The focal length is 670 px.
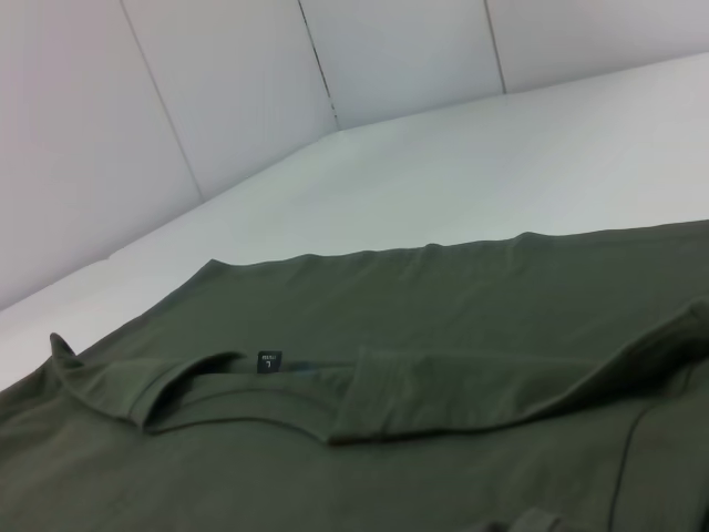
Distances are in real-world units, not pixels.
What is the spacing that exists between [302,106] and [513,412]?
1.114 metres

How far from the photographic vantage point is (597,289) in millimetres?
416

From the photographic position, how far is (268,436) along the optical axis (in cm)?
37.2

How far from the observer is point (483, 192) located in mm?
693

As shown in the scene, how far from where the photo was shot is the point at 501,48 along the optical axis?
3.671ft

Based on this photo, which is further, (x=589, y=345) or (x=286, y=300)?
(x=286, y=300)

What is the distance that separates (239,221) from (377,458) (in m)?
0.652

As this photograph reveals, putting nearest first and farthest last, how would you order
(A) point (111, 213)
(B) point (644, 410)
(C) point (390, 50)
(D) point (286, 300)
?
(B) point (644, 410)
(D) point (286, 300)
(A) point (111, 213)
(C) point (390, 50)

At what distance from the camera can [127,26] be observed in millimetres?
1056

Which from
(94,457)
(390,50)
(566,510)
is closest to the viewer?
(566,510)

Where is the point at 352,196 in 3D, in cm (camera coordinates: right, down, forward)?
(-1.0, -9.2, 85.2)

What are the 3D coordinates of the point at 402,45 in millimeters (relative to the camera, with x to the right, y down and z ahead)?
(76, -407, 1230)

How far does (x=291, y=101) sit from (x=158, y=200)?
0.373m

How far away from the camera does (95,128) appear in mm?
1009

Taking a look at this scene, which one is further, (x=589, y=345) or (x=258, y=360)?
(x=258, y=360)

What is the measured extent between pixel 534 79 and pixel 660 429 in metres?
0.924

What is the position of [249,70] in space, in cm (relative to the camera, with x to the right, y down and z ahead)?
(-20.5, -36.6, 124.4)

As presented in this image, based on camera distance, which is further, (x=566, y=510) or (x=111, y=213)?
(x=111, y=213)

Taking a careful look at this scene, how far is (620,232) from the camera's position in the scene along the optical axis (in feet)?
1.604

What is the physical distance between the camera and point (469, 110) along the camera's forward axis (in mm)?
1133

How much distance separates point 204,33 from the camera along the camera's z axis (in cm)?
116.9

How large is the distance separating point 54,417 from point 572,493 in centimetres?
37.6

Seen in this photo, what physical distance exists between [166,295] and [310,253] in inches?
6.30
